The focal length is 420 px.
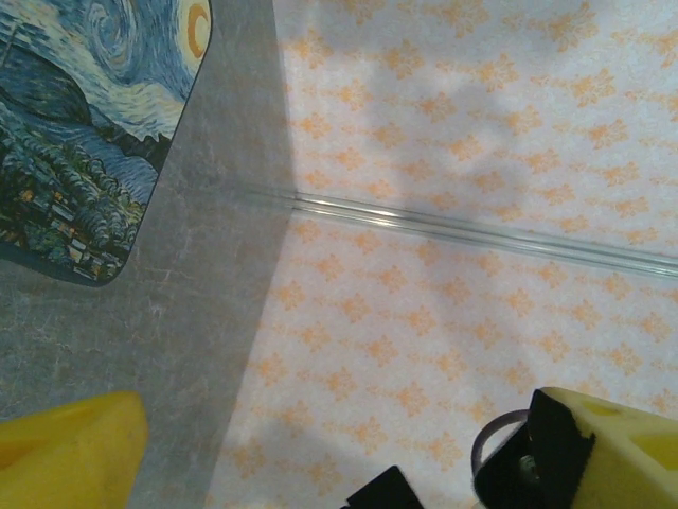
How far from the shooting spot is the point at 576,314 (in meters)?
0.78

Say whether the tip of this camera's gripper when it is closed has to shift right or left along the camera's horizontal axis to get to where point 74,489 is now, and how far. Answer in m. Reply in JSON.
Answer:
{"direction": "left", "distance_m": 0.045}

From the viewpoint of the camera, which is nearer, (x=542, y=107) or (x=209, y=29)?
(x=209, y=29)

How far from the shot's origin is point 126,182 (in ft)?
0.46

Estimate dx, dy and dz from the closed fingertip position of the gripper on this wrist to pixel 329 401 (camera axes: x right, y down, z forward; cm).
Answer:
(-0.8, 21.3, 61.3)

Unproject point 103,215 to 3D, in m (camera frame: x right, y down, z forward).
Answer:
(-0.073, -0.013, 0.132)

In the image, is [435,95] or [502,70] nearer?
[502,70]

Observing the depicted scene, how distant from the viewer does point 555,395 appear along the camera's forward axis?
8.3 cm

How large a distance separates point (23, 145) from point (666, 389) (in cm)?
93.6

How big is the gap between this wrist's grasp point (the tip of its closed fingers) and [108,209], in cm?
9.8

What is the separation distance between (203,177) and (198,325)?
6.10 inches

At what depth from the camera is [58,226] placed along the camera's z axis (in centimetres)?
11.4

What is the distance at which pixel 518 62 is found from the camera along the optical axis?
0.52m

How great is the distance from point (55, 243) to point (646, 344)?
3.037 feet

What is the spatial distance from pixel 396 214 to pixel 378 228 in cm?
4.6

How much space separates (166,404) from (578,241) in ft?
2.58

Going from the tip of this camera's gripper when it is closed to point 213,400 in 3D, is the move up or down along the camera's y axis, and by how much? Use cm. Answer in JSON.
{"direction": "down", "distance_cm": 15.2}

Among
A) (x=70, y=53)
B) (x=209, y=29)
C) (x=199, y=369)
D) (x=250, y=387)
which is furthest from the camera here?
(x=250, y=387)

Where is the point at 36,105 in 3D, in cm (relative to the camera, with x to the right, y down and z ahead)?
(-7.2, -3.6, 10.0)

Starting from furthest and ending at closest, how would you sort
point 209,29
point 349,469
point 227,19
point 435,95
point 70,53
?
point 349,469 > point 435,95 > point 227,19 > point 209,29 > point 70,53

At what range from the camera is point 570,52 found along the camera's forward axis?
0.50 m

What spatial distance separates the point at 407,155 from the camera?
71.1cm

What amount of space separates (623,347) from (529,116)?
1.544ft

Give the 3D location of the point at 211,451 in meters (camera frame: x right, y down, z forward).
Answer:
(-0.168, 0.268, 0.568)

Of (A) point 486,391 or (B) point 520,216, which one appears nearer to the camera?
(A) point 486,391

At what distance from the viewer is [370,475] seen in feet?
2.15

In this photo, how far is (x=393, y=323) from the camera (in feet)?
2.53
